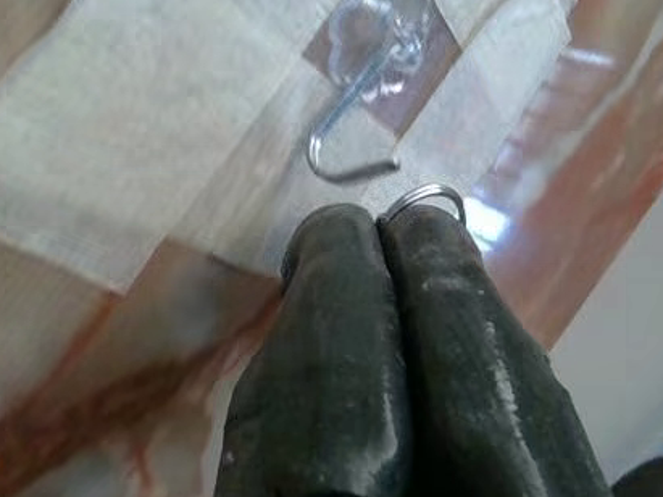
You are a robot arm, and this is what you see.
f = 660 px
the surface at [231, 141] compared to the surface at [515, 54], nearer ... The surface at [231, 141]
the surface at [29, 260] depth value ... 81 millimetres
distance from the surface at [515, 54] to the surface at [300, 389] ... 102 millimetres
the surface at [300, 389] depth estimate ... 60 millimetres
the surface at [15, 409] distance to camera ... 91 millimetres
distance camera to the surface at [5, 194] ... 74 millimetres
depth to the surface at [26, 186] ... 76 millimetres
